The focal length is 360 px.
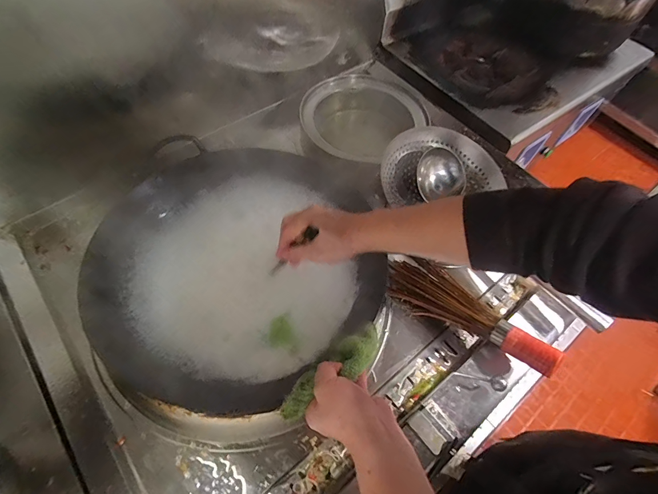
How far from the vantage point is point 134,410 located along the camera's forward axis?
57.6 cm

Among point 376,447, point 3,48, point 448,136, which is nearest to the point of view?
point 376,447

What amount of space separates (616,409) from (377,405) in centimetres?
161.7

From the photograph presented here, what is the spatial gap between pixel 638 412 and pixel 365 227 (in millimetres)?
1706

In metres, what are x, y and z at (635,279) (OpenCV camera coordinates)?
(0.232, 0.024, 0.270)

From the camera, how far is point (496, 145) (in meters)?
0.93

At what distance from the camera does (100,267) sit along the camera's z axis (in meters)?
0.47

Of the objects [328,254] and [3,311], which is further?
[3,311]

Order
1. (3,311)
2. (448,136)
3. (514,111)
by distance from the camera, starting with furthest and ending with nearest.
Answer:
(514,111) > (448,136) > (3,311)

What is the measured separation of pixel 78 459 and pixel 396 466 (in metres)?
0.46

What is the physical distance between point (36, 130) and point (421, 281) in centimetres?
73.5

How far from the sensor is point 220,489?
1.741 ft

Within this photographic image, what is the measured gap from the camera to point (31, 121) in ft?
2.00

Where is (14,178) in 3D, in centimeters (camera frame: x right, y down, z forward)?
(-57.3, -12.5, 64.8)

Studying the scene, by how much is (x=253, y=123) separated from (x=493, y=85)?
2.567 feet

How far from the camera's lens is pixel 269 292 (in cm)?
55.5

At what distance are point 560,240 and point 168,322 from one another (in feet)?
1.65

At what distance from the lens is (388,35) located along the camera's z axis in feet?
3.61

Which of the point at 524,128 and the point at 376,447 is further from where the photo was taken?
the point at 524,128

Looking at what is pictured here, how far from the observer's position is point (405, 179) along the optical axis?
786 mm

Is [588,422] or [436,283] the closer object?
[436,283]

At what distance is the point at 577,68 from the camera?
1.24m

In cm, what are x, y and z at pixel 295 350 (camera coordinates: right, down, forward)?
(-4.9, 14.8, 50.9)
